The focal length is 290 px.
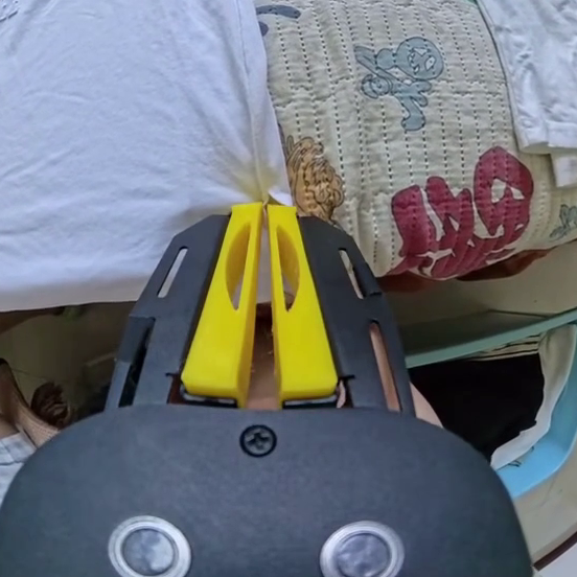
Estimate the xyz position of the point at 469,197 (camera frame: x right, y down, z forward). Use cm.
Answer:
(25.6, -11.4, 35.1)

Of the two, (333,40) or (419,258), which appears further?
(419,258)

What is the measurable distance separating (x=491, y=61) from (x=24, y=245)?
71.8cm

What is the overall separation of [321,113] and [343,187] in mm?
95

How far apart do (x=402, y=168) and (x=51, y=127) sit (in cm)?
46.3

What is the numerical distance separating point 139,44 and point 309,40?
0.748 feet

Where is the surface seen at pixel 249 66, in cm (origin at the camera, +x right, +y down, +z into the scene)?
(-4.4, -26.2, 27.7)

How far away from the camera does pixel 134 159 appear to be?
0.274 m

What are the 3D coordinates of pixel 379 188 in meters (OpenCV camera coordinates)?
(0.118, -0.122, 0.345)

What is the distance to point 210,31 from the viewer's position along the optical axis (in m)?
0.264

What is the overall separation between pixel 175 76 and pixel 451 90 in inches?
14.66

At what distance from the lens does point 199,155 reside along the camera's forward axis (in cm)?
28.5

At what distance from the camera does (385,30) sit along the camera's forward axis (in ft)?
0.941

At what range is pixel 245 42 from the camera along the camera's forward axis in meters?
0.271

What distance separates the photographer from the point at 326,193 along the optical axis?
1.094 ft

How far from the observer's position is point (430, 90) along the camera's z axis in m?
0.307

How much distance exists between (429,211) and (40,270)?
509 mm

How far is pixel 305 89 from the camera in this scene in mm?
300

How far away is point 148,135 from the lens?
273mm

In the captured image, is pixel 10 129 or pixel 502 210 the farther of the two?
pixel 502 210
